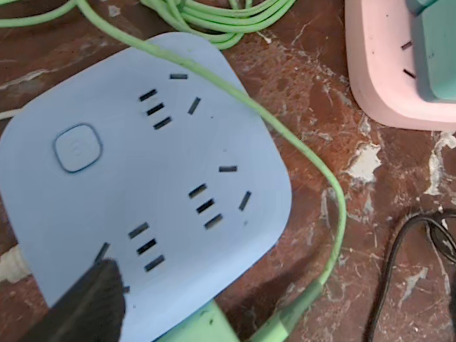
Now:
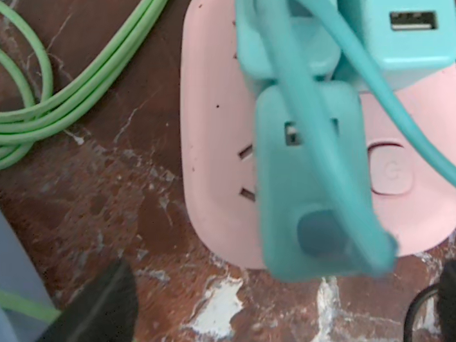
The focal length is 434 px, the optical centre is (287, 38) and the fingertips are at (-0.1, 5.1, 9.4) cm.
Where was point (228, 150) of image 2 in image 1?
[394, 44]
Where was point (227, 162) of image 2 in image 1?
[393, 51]
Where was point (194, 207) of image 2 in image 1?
[373, 77]
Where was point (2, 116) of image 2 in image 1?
[224, 12]
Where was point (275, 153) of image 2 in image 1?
out of view
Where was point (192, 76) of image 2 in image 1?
out of view
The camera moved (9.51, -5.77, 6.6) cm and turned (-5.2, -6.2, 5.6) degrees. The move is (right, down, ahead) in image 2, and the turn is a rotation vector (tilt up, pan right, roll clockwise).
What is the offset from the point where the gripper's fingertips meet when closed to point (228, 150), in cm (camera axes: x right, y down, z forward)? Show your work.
Same point in image 1: (394, 44)
Lens distortion: small
Without the rotation = (394, 44) rotated by (5.2, 6.2, -5.6) degrees = (444, -9)
Disparity in x = 444 − 228 = 216 px
Pixels from centre = 444 − 287 = 157 px
Depth = (focal length × move right − pixels from centre × move ahead) / disparity = (434 × 9.51 − 157 × 6.6) / 216 = (4127.34 − 1036.2) / 216 = 3091.14 / 216 = 14.3 cm
Right of the camera ≈ -2.0 cm
Down from the camera ≈ 3.4 cm
From the fingertips = (right, down, depth) − fingertips = (-2.0, 3.4, 14.3) − (-0.1, 5.1, 9.4) = (-1.9, -1.7, 4.9) cm
Would the fingertips close on that exact spot? no
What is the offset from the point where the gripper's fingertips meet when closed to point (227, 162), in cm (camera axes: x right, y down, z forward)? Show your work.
Same point in image 1: (393, 51)
Lens distortion: small
Without the rotation = (393, 51) rotated by (5.2, 6.2, -5.6) degrees = (443, -2)
Disparity in x = 443 − 227 = 216 px
Pixels from centre = 443 − 287 = 156 px
Depth = (focal length × move right − pixels from centre × move ahead) / disparity = (434 × 9.51 − 156 × 6.6) / 216 = (4127.34 − 1029.6) / 216 = 3097.74 / 216 = 14.3 cm
Right of the camera ≈ -2.0 cm
Down from the camera ≈ 3.9 cm
From the fingertips = (right, down, depth) − fingertips = (-2.0, 3.9, 14.3) − (-0.1, 5.1, 9.4) = (-1.9, -1.2, 4.9) cm
Would the fingertips close on that exact spot? no
